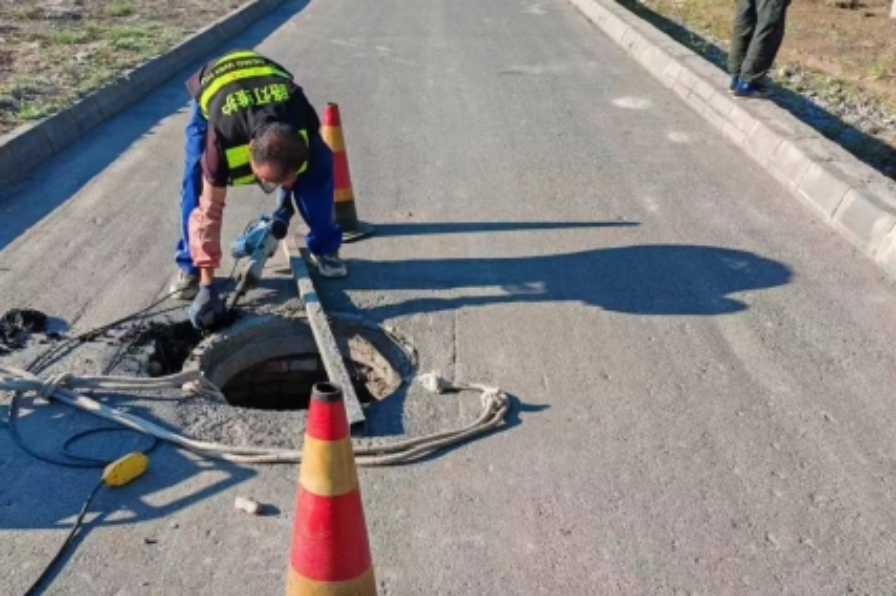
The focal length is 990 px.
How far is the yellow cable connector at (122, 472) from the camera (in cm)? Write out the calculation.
Edges: (102, 481), (148, 458)
Real size ≈ 19.6 cm
Size in the image = √((148 − 102)² + (481 − 458)²) = 51 px
Distance = focal length × real size ÷ size in the image = 990 × 19.6 ÷ 51 = 380.5 cm
